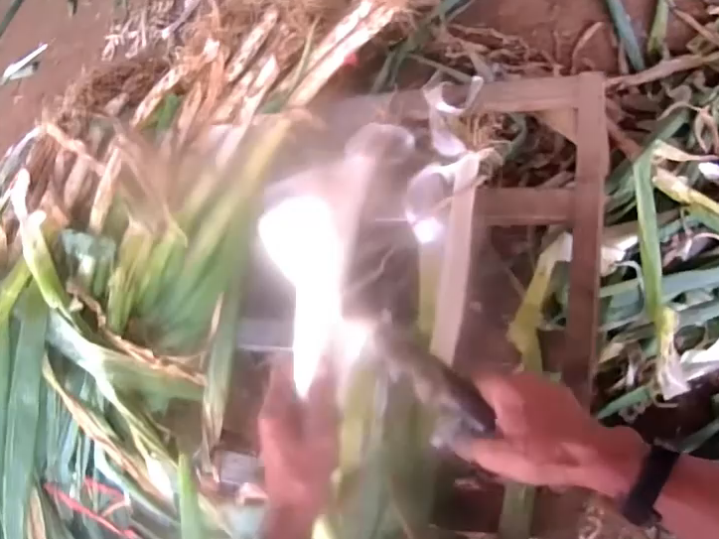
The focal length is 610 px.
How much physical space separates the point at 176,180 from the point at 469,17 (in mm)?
750

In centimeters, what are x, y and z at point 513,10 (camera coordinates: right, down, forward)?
(31.1, -53.4, 114.6)

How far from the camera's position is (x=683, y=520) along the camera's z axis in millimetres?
341

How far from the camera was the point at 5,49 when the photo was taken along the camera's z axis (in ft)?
6.96

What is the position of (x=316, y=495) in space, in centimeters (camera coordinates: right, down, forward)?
(-3.6, 17.7, 45.4)

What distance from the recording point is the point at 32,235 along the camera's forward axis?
69.8 centimetres

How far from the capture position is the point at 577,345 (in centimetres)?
58.2

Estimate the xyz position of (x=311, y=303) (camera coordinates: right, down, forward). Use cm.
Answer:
(-3.8, 2.7, 47.9)

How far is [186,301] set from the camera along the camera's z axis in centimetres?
74.6

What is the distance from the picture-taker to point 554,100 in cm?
67.3

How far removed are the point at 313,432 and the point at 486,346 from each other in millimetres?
241

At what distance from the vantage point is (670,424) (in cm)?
76.8

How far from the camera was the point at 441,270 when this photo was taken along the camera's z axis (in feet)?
2.15

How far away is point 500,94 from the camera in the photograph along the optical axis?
28.03 inches
